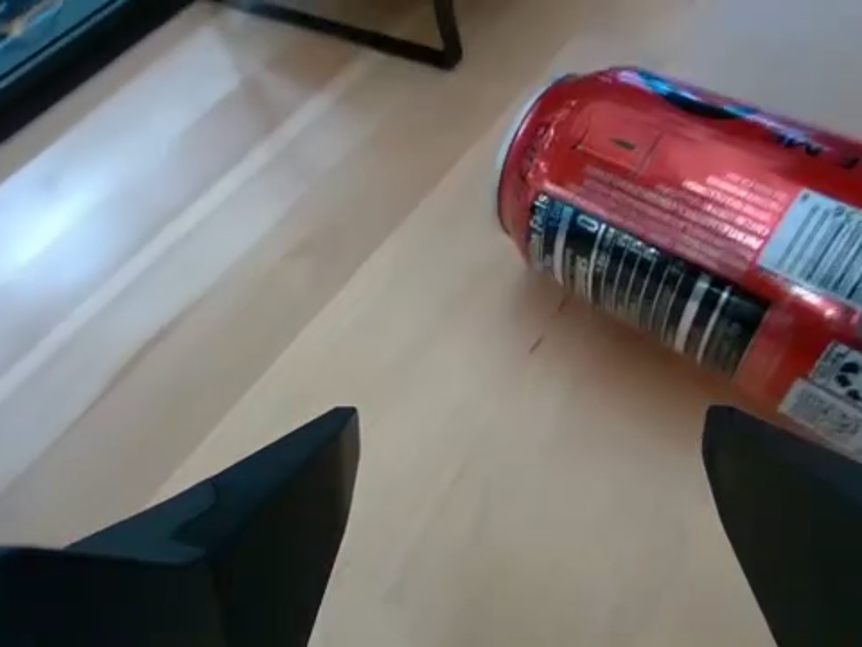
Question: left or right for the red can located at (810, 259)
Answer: Right.

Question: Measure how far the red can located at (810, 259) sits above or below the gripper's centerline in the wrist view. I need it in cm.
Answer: 2.8 centimetres up.

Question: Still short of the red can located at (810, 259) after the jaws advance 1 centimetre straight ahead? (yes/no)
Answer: Yes.

